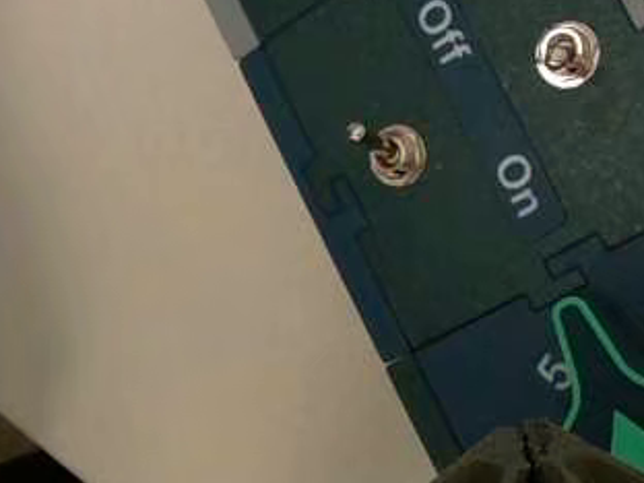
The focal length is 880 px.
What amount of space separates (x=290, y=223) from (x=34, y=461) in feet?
1.315

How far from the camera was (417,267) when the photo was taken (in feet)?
0.800

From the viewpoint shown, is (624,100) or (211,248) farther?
(211,248)

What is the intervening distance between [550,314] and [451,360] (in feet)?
0.103

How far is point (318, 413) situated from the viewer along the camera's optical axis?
1.201 feet

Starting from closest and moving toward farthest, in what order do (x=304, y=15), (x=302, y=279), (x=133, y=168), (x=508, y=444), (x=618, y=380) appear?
(x=508, y=444) → (x=618, y=380) → (x=304, y=15) → (x=302, y=279) → (x=133, y=168)

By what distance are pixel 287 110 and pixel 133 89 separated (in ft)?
0.512

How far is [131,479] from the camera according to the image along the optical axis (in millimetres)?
416

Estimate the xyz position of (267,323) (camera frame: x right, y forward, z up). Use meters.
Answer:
(-0.021, 0.375, -0.034)

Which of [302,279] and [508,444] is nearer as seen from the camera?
[508,444]

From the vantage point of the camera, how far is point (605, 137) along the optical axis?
218 mm

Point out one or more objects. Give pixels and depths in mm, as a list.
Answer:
- top switch (566, 54): 222 mm

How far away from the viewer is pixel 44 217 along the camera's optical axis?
42.7cm

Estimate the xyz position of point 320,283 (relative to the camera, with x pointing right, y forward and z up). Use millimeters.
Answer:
(1, 361, -17)

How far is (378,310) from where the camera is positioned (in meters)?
0.250

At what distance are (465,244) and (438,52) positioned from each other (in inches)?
2.06

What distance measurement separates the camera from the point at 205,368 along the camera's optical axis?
0.391 metres

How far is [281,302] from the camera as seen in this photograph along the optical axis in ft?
1.217
